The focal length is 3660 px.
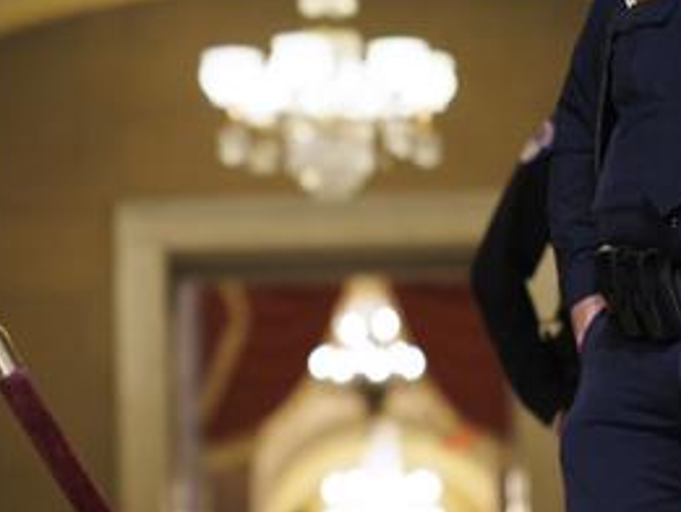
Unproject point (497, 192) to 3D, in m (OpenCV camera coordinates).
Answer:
(0.69, -0.28, 16.19)

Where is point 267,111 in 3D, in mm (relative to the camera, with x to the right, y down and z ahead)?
(-299, -593, 14983)

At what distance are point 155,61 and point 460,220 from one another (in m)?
1.56

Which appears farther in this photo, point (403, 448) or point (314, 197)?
point (403, 448)

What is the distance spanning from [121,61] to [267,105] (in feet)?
5.55

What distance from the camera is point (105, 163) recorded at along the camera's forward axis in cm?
1646

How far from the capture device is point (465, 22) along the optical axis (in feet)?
53.7

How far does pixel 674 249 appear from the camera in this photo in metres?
5.10

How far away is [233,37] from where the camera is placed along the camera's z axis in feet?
53.8

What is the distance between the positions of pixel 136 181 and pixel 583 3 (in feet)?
7.11

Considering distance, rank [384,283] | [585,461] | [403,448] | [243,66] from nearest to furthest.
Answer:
[585,461] → [243,66] → [384,283] → [403,448]

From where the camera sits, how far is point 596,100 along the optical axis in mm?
5453

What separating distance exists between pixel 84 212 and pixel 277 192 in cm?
88

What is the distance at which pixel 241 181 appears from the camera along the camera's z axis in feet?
53.7

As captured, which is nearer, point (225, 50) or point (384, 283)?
point (225, 50)

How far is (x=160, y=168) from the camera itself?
16413mm

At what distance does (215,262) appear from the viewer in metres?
16.8

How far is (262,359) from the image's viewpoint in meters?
24.3

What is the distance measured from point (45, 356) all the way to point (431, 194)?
6.13 ft

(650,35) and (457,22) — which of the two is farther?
(457,22)

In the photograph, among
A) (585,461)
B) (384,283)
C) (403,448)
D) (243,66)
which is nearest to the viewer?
(585,461)

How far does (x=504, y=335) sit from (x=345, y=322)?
1416 cm

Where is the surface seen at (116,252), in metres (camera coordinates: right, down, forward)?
(-1.00, -0.02, 16.40)
